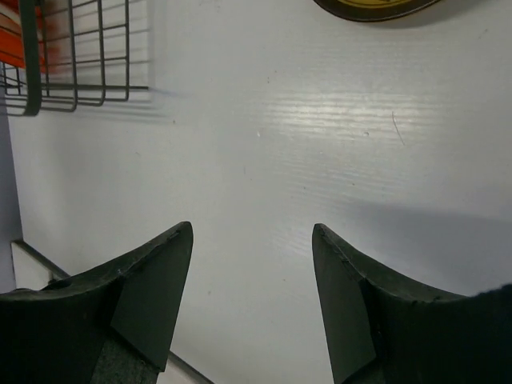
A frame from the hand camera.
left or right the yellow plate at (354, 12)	Right.
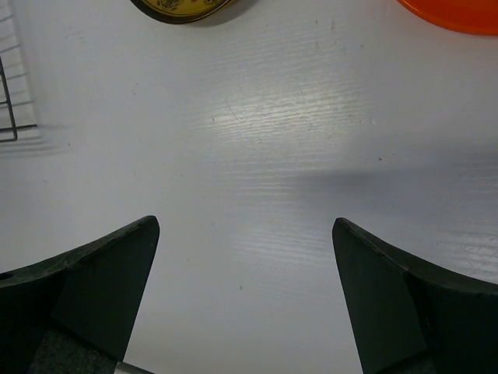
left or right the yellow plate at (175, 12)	Left.
